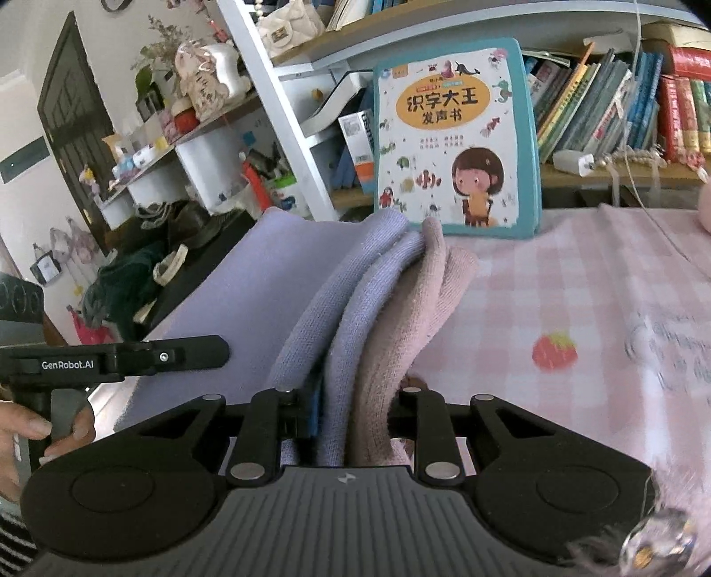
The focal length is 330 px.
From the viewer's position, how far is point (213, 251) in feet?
2.139

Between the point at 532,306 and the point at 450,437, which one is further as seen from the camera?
the point at 532,306

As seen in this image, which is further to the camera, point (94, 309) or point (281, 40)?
point (94, 309)

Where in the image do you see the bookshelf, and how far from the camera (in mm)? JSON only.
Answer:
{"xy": [600, 178], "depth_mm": 339}

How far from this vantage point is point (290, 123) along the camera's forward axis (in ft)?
1.652

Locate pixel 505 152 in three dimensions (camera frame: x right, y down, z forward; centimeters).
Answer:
(20.3, -17.9, 35.2)

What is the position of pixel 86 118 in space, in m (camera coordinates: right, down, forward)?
(-1.452, -1.001, 1.247)

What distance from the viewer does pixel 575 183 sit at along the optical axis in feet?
1.199

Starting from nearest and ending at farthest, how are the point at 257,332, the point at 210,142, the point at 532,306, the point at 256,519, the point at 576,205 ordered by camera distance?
the point at 256,519 → the point at 257,332 → the point at 532,306 → the point at 576,205 → the point at 210,142

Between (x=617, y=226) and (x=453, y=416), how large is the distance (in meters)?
0.371

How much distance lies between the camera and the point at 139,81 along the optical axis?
32.15 inches

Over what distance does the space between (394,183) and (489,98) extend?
0.189 m

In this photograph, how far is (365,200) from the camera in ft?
1.859

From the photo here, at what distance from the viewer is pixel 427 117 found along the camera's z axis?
413mm

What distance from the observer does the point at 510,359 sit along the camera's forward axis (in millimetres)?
230

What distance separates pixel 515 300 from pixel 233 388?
0.254 m

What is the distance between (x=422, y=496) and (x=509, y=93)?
0.454 metres

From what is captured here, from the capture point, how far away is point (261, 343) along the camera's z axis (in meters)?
0.160
